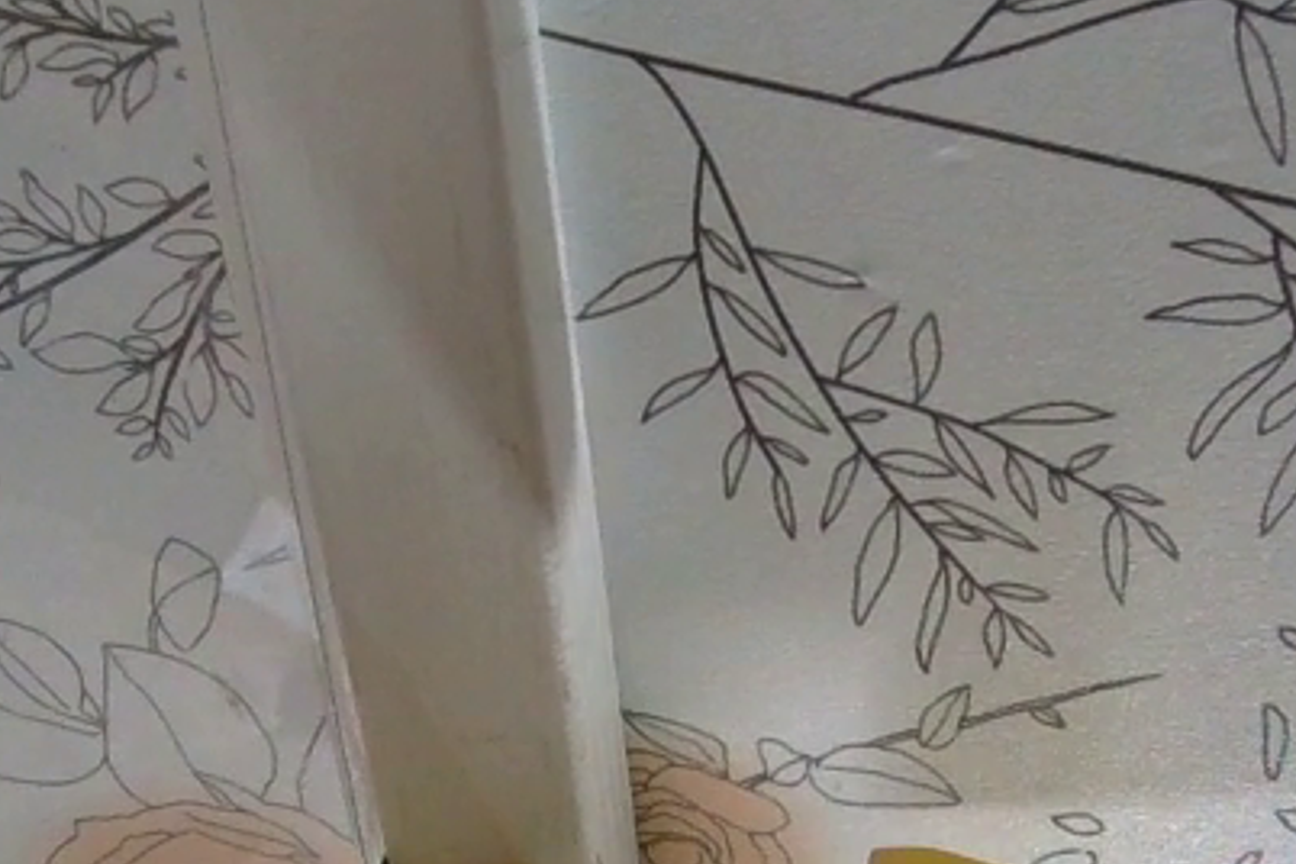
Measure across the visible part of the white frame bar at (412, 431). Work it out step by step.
Actual span: about 2.2 cm
Edge pixels: (293, 451), (583, 403)
Apparent span = sqrt((583 - 293)^2 + (451 - 403)^2) = 294 px
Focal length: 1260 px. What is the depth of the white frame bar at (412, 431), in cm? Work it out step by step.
Depth = focal length * actual span / apparent span = 1260 * 2.2 / 294 = 9.4 cm
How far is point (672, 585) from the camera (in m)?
0.10
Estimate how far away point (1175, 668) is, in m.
0.10
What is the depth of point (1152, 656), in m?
0.10
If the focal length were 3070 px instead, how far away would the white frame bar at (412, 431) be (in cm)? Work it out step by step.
Depth = focal length * actual span / apparent span = 3070 * 2.2 / 294 = 23.0 cm
